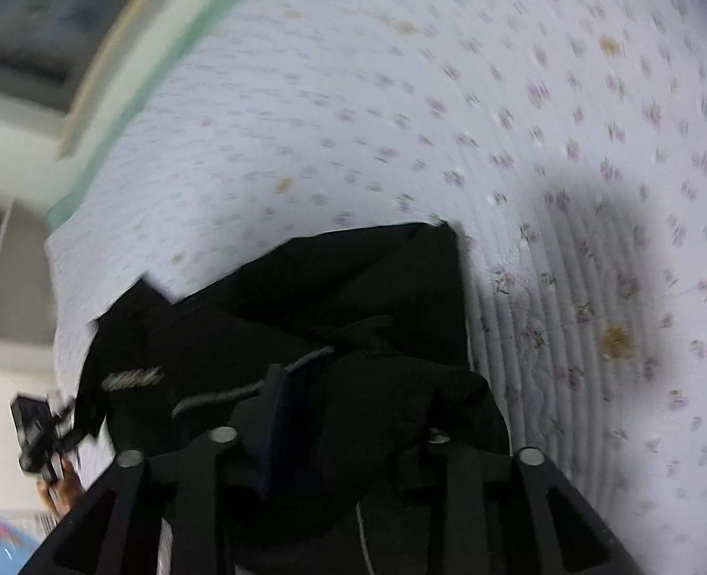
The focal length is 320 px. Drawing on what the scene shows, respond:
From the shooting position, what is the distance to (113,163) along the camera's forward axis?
596 mm

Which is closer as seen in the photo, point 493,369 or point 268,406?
point 268,406

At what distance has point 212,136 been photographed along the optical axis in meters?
0.379

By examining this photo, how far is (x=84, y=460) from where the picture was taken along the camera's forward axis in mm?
592

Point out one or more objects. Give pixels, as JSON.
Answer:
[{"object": "black garment", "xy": [363, 301]}]

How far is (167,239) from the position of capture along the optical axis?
41.0 centimetres

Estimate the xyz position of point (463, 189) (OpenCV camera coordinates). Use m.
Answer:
(0.073, -0.064, 0.195)

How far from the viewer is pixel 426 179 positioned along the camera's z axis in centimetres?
21.2

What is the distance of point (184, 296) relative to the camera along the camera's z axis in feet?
1.161

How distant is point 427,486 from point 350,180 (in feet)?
0.756

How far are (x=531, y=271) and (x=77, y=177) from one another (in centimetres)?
126.0

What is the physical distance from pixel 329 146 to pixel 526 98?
0.174 metres

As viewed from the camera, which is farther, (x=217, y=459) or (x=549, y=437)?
(x=549, y=437)

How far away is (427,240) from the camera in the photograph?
0.199 metres

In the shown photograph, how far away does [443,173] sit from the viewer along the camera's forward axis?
205 mm

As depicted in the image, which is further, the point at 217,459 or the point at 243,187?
the point at 243,187

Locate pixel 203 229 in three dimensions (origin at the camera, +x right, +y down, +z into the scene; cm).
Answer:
(-18.4, -7.1, 35.5)

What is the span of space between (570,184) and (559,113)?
2.02 inches
